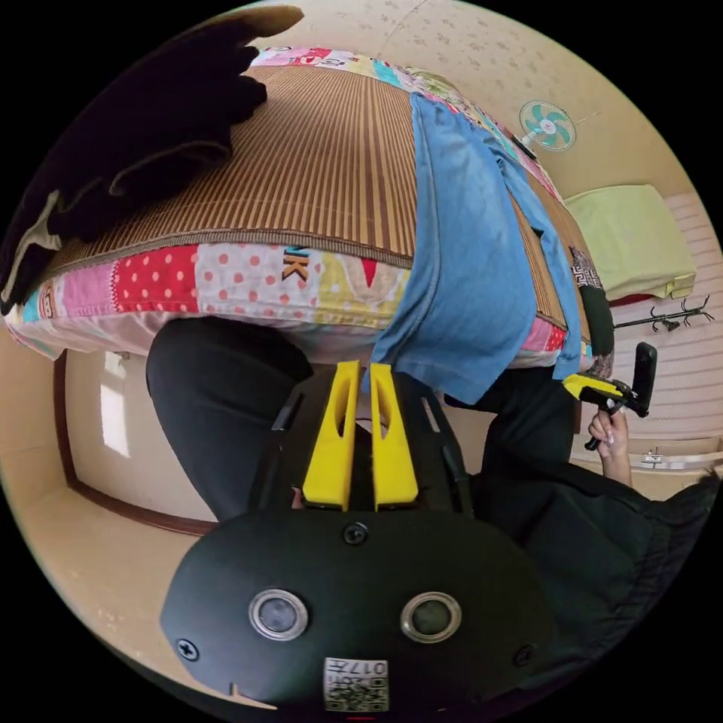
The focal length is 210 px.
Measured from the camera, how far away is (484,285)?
0.31 m

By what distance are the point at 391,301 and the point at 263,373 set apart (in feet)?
0.63

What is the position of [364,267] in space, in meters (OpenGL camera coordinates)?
(0.001, 0.131, -0.255)

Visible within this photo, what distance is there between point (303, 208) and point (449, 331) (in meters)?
0.29

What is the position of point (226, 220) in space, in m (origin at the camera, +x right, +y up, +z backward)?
(-0.169, 0.183, -0.188)

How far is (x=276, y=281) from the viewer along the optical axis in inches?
9.05

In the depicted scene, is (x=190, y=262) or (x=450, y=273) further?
(x=450, y=273)

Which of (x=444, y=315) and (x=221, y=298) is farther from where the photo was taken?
(x=444, y=315)

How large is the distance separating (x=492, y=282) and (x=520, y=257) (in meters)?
0.12

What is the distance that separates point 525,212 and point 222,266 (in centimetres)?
79.7

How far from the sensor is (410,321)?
0.990 feet

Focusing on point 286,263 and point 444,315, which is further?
point 444,315

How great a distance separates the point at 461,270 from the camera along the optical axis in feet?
0.97

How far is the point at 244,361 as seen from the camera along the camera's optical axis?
23.5 centimetres

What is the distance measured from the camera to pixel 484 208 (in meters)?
0.31

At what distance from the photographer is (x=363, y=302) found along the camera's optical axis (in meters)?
0.27

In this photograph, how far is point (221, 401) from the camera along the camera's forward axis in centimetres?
20.1

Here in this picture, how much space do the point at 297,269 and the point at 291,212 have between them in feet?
0.27

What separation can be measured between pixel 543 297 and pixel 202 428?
2.331 ft

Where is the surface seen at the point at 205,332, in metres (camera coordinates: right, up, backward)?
(-0.205, 0.048, -0.228)

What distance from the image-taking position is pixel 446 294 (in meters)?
0.30
